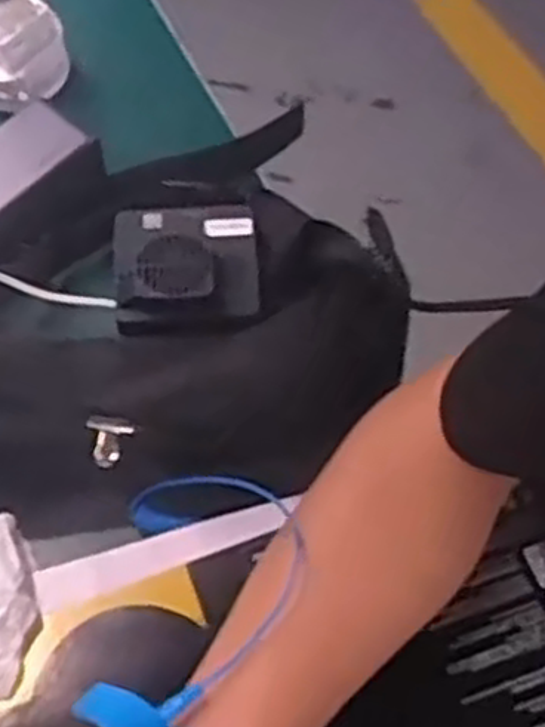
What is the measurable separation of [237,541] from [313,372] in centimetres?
9.0

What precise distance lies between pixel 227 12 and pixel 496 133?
1.709 feet

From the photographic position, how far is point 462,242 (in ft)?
5.250

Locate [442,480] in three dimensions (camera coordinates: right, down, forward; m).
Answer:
(0.073, 0.050, 0.463)

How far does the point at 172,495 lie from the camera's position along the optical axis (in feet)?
1.619

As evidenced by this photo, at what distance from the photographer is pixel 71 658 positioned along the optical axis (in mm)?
476

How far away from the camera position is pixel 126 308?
533 millimetres

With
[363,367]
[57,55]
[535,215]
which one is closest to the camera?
[363,367]

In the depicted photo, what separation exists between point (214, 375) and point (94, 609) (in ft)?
0.408

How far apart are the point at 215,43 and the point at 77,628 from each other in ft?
4.668

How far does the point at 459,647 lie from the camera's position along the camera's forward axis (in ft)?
1.579

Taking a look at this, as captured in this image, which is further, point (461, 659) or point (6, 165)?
point (6, 165)

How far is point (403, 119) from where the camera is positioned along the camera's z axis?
66.33 inches

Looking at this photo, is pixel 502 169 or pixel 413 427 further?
pixel 502 169

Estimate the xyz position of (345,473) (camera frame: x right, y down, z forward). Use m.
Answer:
(0.032, 0.048, 0.463)

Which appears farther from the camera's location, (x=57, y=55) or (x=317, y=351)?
(x=57, y=55)

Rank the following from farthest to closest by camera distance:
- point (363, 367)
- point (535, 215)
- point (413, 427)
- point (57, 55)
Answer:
point (535, 215)
point (57, 55)
point (363, 367)
point (413, 427)

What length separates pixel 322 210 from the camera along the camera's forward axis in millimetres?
1583

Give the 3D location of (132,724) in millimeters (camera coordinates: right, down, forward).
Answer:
(-55, 139, 402)

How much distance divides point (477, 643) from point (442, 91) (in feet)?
4.616

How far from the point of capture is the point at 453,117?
1.703 m

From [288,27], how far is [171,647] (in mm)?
1494

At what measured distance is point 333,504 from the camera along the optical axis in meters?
0.458
